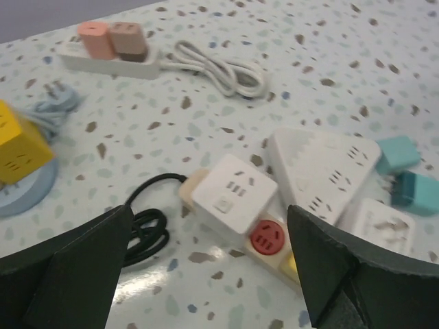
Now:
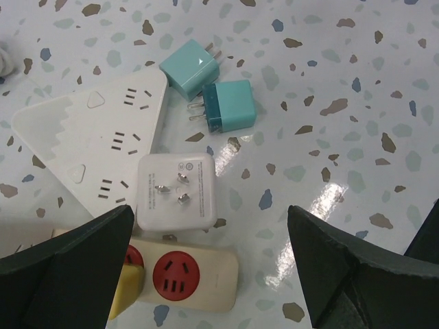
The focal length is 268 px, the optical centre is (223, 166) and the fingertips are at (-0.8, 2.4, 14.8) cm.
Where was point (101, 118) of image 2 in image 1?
[329, 157]
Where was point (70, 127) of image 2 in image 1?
[309, 152]
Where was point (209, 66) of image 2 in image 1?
[414, 159]
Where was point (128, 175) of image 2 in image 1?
[333, 203]
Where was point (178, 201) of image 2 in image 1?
[385, 240]
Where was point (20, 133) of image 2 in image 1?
[278, 139]
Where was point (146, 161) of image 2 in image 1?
[369, 201]
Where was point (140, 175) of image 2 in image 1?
[362, 209]
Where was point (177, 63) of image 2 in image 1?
[392, 146]
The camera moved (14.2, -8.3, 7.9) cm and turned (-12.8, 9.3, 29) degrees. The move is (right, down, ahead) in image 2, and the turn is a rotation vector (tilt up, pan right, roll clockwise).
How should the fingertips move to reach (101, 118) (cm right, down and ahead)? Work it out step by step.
Same point in image 1: (329, 157)
Lens distortion: small
Without the rotation = (329, 157) rotated by (12.8, -9.3, -29) degrees = (255, 59)
Disparity in x = 255 - 101 = 154 px
Pixels from centre = 255 - 223 = 32 px
Depth = (focal length × move right - pixels from centre × move ahead) / disparity = (268 × 14.2 - 32 × 7.9) / 154 = (3805.6 - 252.8) / 154 = 3552.8 / 154 = 23.1 cm
Right of the camera ≈ -10.7 cm
Down from the camera ≈ -4.2 cm
Offset = (right, down, depth) - fingertips = (-10.7, -4.2, 23.1) - (-0.8, 2.4, 14.8) = (-9.9, -6.6, 8.3) cm
Between the fingers? no
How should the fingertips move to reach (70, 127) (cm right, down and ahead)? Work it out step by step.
Same point in image 1: (309, 152)
Lens distortion: small
Without the rotation = (309, 152) rotated by (12.8, -9.3, -29) degrees = (235, 64)
Disparity in x = 235 - 70 = 165 px
Pixels from centre = 235 - 223 = 12 px
Depth = (focal length × move right - pixels from centre × move ahead) / disparity = (268 × 14.2 - 12 × 7.9) / 165 = (3805.6 - 94.8) / 165 = 3710.8 / 165 = 22.5 cm
Right of the camera ≈ -13.0 cm
Down from the camera ≈ -3.4 cm
Offset = (right, down, depth) - fingertips = (-13.0, -3.4, 22.5) - (-0.8, 2.4, 14.8) = (-12.2, -5.8, 7.7) cm
Between the fingers? no
